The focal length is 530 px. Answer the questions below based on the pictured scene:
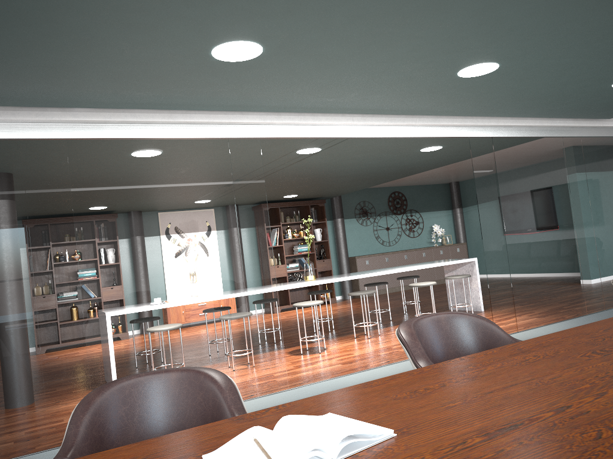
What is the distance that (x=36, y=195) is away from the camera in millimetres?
3089

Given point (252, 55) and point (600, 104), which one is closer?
point (252, 55)

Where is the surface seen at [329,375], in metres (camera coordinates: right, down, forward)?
(0.19, 1.21, 4.39)

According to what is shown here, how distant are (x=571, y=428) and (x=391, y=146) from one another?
16.2 ft

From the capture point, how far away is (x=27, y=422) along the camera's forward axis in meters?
2.96

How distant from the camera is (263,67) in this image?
9.21 ft

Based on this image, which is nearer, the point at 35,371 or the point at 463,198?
the point at 35,371

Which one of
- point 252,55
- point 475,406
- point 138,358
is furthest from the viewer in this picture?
point 138,358

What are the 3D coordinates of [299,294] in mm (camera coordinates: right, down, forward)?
(-133, 1251, 10228)

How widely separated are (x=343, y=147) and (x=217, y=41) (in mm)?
3047

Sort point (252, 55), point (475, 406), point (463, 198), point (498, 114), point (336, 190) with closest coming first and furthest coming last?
point (475, 406), point (252, 55), point (498, 114), point (336, 190), point (463, 198)

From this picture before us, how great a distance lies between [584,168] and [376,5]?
4.09m

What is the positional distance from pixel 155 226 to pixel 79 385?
104cm

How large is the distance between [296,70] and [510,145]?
283 cm

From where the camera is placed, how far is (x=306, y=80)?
3.11 meters

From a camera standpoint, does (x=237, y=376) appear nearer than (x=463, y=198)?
Yes

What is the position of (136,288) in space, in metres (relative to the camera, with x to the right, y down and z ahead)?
(-1.05, 0.37, 3.30)

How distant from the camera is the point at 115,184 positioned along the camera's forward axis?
3296mm

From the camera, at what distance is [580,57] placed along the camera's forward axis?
129 inches

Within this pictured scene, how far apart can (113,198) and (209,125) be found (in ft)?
2.65

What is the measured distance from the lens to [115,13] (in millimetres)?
2040

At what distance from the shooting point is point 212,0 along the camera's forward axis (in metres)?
2.03

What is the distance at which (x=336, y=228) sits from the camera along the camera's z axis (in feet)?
34.8
